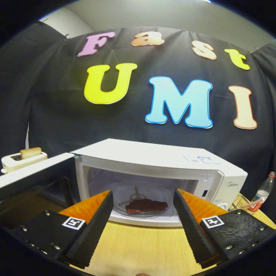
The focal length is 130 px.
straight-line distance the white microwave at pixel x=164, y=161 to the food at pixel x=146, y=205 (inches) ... 8.2
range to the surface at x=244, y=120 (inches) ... 19.2
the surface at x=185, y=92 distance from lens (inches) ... 23.3
